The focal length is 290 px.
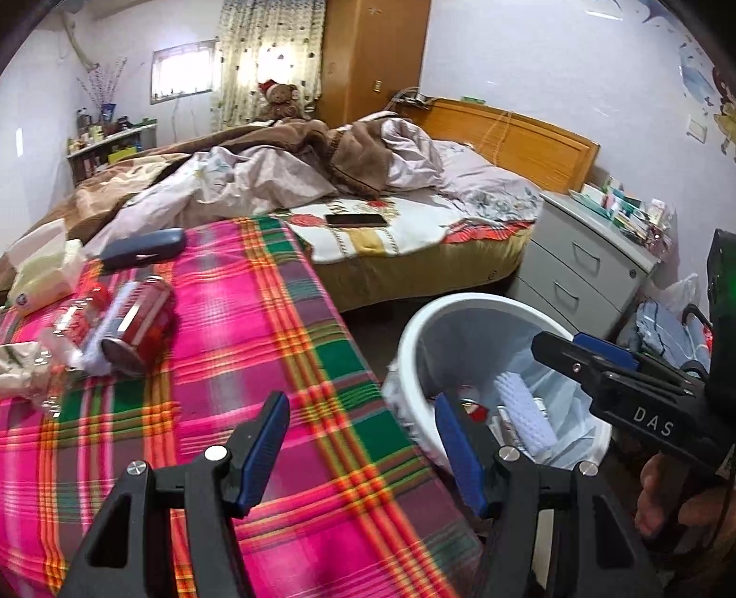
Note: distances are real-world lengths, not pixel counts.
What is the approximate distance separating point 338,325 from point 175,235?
0.895 feet

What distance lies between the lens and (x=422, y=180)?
0.90m

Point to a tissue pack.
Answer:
(38,274)

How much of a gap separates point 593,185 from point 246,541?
1339 mm

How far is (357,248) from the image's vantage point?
0.64 m

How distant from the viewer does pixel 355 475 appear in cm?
16.3

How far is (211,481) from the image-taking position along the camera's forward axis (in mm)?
57

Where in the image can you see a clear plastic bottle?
(67, 335)

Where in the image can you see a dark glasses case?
(143, 247)

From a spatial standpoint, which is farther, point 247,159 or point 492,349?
point 247,159

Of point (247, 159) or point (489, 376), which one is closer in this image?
point (489, 376)

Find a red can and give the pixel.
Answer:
(138, 325)

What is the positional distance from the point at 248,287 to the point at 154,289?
0.354 feet

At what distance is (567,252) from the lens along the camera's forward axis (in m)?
0.69

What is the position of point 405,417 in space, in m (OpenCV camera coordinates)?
(0.029, 0.090, 0.208)

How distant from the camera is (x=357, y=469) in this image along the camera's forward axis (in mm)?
168

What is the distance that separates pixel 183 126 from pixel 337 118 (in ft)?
4.40

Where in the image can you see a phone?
(356, 221)

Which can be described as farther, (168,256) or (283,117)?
(283,117)

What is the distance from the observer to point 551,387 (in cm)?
29.8

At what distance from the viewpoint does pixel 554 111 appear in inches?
36.07

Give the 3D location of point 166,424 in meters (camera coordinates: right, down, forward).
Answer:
(-0.151, 0.090, 0.164)

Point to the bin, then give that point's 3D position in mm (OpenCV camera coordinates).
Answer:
(412,344), at (40, 40, 255)
